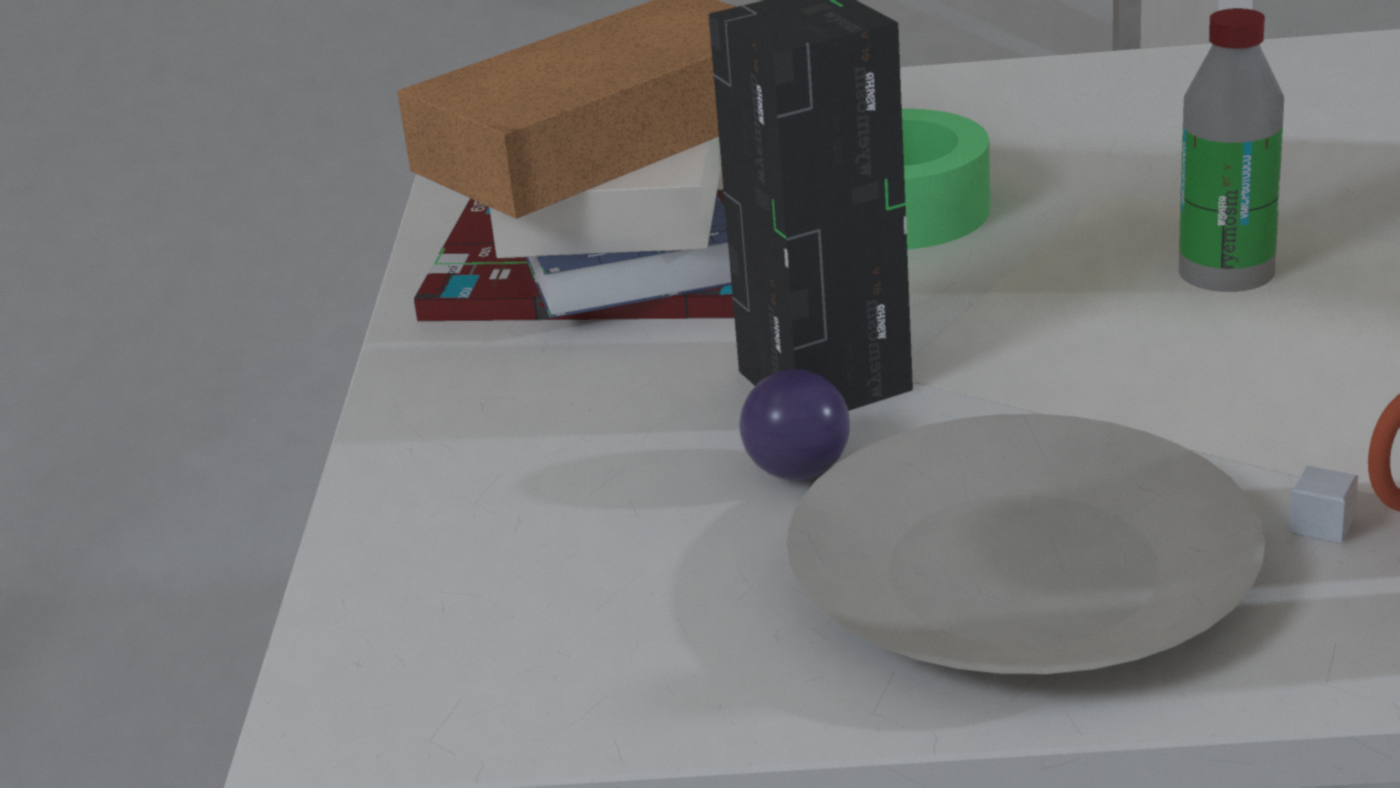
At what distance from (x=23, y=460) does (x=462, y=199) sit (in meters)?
1.629

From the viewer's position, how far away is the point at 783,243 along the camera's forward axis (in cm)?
108.4

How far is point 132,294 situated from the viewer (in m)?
3.303

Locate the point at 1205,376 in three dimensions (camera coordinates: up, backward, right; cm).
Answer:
(0.9, -114.4, 27.4)

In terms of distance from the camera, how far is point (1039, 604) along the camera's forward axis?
38.07 inches

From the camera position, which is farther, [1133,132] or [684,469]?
[1133,132]

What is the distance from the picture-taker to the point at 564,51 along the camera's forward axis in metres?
1.276

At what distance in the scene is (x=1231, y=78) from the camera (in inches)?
46.21

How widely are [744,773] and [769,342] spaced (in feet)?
1.026

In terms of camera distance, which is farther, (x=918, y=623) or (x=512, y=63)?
(x=512, y=63)

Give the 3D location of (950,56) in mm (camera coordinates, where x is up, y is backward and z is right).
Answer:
(626, -3912, 465)

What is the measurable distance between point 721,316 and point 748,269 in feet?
0.389

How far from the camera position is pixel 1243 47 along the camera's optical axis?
3.832ft

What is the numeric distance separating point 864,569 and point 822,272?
17.8 cm

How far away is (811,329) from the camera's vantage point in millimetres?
1110

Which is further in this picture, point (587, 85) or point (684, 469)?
point (587, 85)

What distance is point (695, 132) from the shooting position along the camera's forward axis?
1.261m

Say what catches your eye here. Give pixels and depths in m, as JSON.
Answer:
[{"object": "plate", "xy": [1025, 543], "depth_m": 1.011}, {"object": "block", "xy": [1323, 504], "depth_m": 0.990}]
